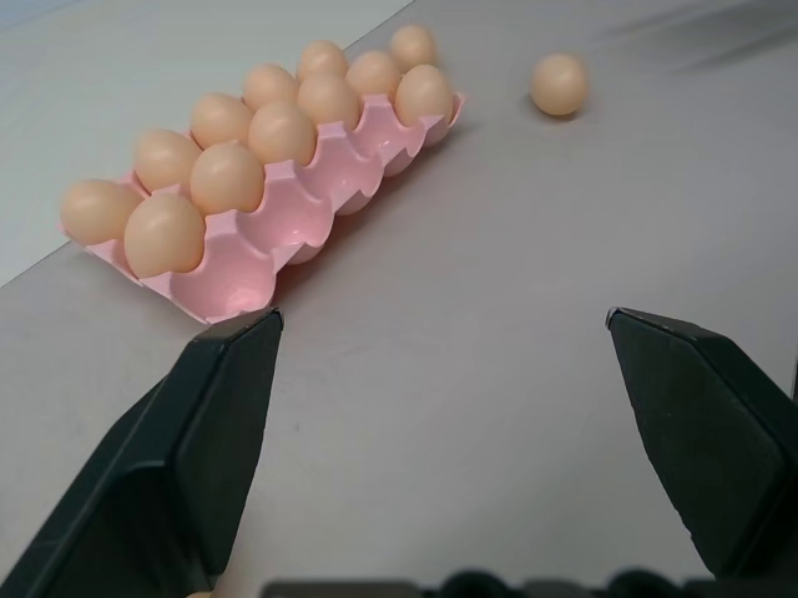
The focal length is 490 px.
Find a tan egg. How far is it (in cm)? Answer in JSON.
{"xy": [97, 208], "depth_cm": 26.3}
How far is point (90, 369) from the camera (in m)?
0.246
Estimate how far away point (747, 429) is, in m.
0.064
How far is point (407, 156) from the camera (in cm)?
30.2
